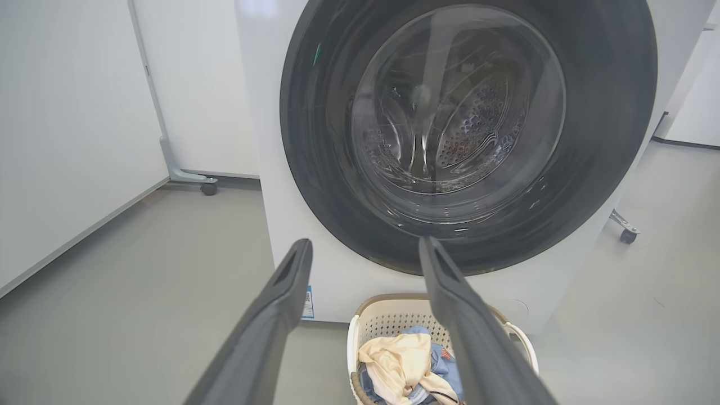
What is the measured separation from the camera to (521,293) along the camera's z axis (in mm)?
542

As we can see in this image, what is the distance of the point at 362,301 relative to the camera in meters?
0.57

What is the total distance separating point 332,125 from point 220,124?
0.84 m

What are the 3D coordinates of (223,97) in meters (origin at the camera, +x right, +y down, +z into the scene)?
(-0.498, -0.435, 0.975)

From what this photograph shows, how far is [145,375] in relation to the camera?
20.25 inches

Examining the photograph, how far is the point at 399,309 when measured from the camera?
1.794 ft

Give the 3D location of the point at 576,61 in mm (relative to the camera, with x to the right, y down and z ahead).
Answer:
(261, -191, 320)

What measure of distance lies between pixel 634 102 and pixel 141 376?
2.965 feet

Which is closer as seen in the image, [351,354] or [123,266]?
[351,354]

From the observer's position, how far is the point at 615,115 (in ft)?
1.09

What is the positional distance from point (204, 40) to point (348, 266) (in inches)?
36.05

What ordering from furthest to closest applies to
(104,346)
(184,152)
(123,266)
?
1. (184,152)
2. (123,266)
3. (104,346)

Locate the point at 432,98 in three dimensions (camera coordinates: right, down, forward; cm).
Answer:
(10.6, -17.8, 40.5)

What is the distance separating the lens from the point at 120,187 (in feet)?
2.90

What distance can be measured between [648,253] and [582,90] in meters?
1.01

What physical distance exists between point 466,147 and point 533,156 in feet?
0.33

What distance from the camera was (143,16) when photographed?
85.0cm

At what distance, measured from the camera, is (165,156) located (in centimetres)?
107.1

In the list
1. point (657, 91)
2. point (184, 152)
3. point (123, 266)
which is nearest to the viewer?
point (657, 91)

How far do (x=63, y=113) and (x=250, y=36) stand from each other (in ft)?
2.37

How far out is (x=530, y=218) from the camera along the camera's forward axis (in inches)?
16.59

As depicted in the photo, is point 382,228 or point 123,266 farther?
point 123,266

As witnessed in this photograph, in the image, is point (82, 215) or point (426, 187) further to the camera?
point (82, 215)
